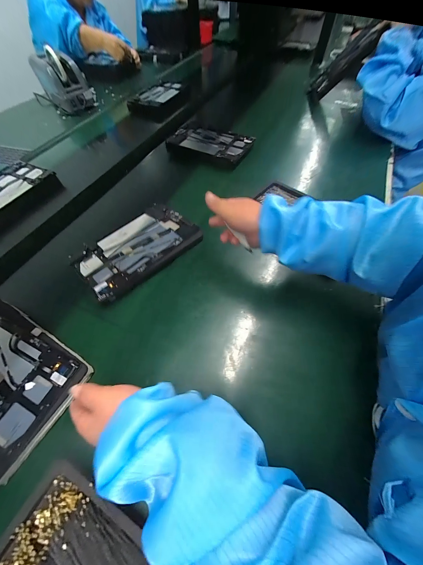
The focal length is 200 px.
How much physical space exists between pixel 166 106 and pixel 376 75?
701 mm

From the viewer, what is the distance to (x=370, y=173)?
0.757m

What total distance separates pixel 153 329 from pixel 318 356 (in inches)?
10.73

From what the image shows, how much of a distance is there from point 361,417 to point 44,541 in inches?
15.18

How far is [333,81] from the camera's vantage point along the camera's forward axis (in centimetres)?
71.7

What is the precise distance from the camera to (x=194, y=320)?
0.361 metres

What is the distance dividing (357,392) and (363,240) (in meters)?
0.209

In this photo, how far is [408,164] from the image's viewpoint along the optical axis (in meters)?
0.712

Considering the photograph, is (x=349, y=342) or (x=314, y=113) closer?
(x=349, y=342)

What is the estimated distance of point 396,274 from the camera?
0.784ft

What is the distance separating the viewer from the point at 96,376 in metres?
0.318

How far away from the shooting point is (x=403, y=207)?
0.246 metres

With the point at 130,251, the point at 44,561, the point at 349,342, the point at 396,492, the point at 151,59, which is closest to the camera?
the point at 396,492

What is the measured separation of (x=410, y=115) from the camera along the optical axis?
585 millimetres

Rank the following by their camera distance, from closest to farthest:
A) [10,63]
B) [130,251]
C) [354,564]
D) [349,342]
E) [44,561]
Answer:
[354,564], [44,561], [349,342], [130,251], [10,63]

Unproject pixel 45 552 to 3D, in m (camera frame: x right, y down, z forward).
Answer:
(-0.169, 0.274, 0.208)

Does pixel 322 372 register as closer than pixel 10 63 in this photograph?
Yes

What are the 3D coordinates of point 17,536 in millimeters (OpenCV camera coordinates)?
(-206, 269, 217)

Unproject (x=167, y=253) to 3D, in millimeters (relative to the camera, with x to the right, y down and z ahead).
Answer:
(-87, -58, 409)

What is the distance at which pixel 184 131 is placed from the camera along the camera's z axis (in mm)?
647

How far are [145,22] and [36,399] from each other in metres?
2.072

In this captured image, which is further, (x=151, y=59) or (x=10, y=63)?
(x=151, y=59)

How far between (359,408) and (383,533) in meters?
0.154
